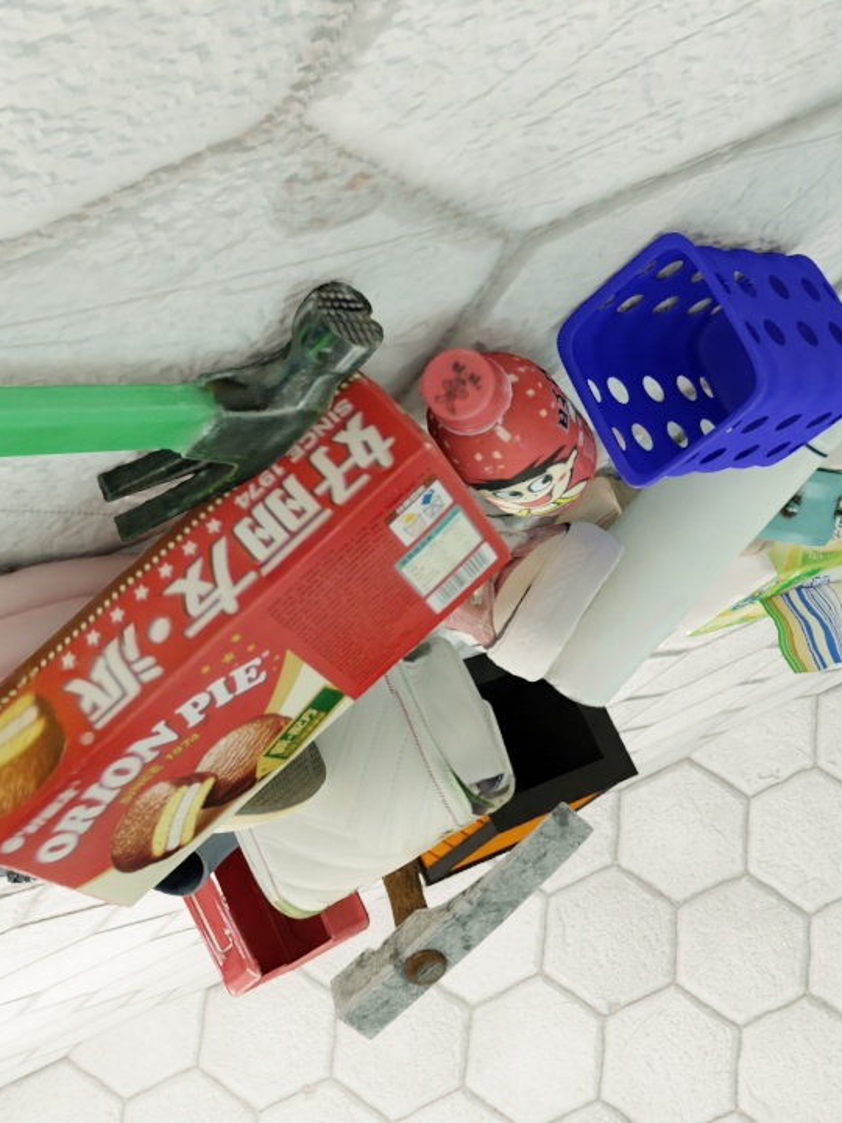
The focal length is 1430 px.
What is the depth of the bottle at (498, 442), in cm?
62.4
